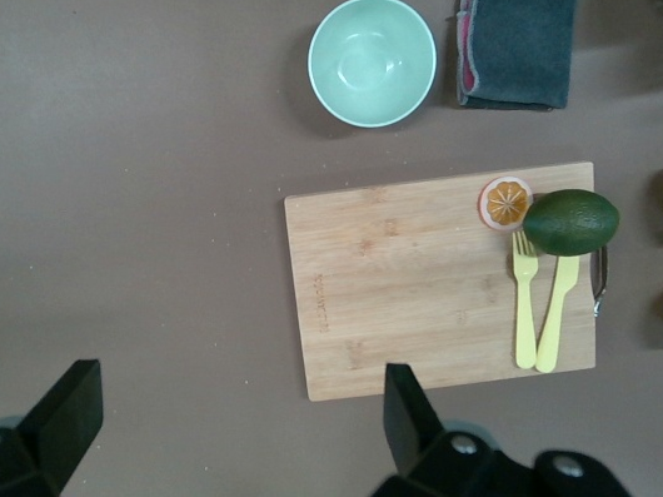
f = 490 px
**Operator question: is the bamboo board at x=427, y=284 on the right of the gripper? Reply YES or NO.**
YES

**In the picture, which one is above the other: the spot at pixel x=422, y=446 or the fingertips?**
the fingertips

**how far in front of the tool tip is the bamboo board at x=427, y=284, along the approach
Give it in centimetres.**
35.7 cm

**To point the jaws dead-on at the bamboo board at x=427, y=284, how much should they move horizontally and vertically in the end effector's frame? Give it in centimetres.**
right 17.6 cm and down 7.7 cm

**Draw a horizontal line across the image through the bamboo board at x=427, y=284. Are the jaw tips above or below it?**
below

